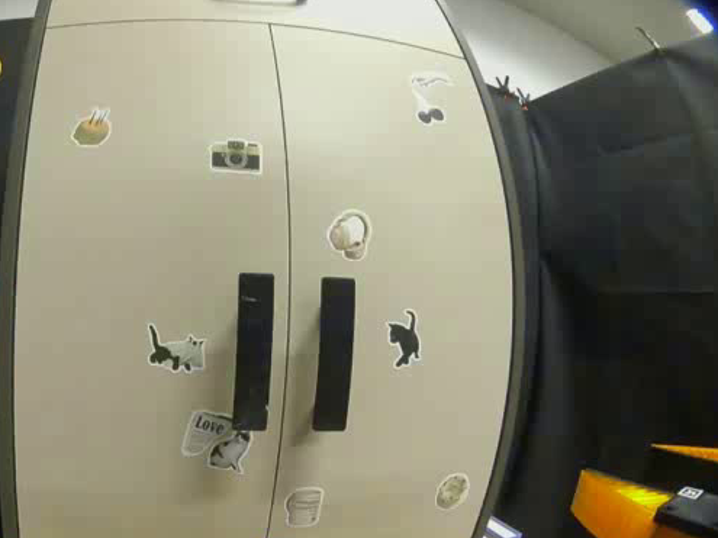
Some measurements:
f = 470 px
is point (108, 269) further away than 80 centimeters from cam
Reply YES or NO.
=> NO
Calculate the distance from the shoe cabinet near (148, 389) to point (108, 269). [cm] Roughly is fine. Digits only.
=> 13
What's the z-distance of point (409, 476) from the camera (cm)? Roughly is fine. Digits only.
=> 44
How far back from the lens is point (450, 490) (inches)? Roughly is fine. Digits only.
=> 18
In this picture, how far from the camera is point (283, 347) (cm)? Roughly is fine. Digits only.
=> 41
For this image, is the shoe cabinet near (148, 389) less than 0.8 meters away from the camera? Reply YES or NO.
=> YES
